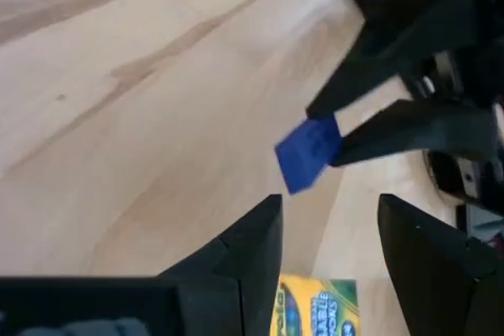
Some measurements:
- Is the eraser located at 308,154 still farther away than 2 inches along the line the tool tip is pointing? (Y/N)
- N
